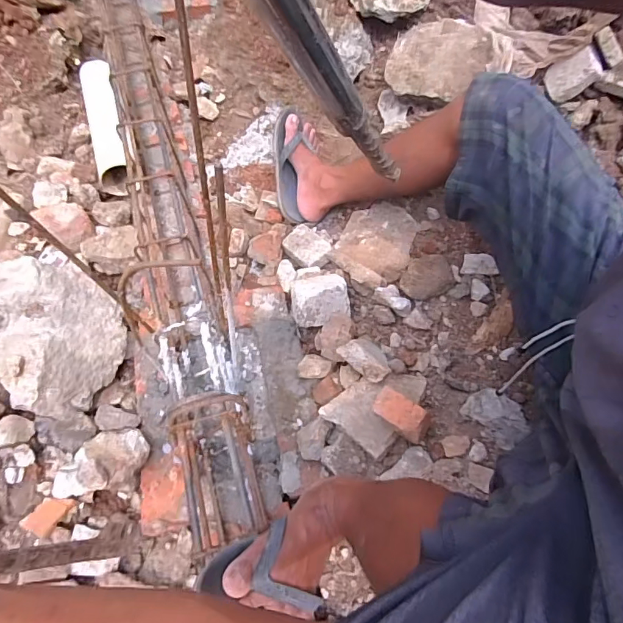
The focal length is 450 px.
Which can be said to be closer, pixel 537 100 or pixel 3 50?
pixel 537 100

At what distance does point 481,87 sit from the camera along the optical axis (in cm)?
64.2

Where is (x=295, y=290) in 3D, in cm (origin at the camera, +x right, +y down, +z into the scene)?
(-2.8, -3.9, 81.8)

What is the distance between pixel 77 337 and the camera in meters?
0.753

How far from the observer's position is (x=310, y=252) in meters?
0.917

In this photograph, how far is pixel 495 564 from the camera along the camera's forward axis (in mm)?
226

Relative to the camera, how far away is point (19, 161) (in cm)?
98.1

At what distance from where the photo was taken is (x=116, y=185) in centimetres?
97.2

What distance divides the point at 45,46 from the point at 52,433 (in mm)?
960

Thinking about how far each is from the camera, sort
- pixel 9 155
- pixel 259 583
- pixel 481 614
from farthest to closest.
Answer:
1. pixel 9 155
2. pixel 259 583
3. pixel 481 614

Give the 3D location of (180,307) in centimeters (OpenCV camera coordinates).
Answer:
(-25.4, -0.8, 87.7)

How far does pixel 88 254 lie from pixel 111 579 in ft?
1.859

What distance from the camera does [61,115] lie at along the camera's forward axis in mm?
1093

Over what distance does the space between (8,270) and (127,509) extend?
16.86 inches

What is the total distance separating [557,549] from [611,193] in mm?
523

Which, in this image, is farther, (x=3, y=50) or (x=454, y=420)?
(x=3, y=50)

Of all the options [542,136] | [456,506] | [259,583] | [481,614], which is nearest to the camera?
[481,614]

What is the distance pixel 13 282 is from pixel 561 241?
81.0 centimetres

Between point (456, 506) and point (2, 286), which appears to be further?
point (2, 286)

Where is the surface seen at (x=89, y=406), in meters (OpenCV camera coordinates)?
(-0.369, 0.157, 0.759)

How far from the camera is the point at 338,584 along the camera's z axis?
0.699 m

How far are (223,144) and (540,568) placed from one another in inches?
45.03

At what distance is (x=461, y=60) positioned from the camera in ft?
2.633
